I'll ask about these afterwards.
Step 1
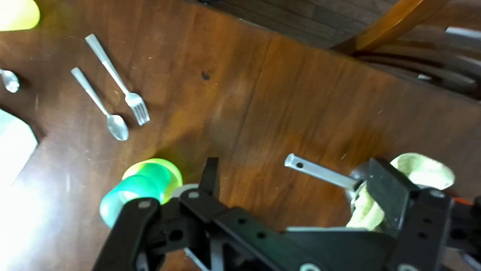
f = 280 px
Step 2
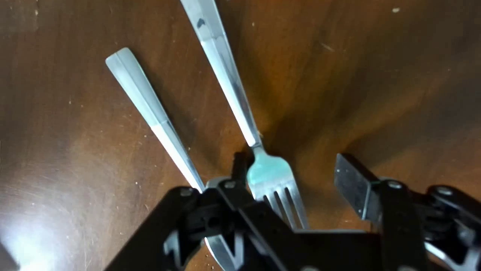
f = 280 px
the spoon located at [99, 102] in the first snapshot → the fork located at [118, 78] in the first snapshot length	6.5 cm
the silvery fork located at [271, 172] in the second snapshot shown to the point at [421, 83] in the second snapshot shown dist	9.8 cm
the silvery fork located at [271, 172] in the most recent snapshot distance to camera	15.9 cm
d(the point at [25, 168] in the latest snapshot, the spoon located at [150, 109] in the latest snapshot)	8.9 cm
